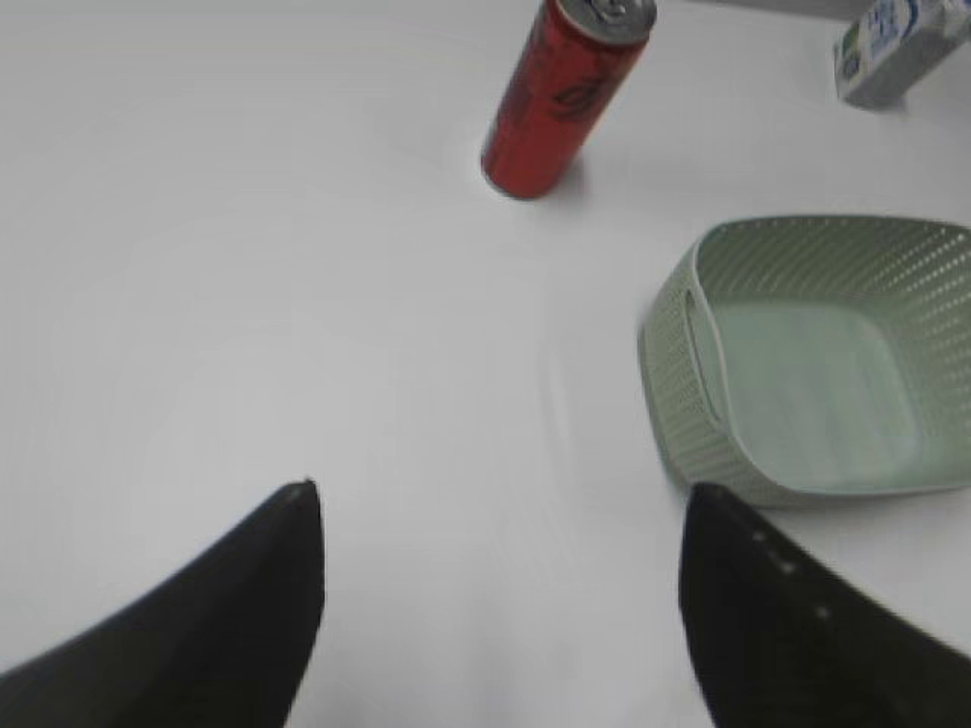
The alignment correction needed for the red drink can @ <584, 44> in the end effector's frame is 1.6 in to the right and 3.2 in up.
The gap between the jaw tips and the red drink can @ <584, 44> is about 11.7 in.
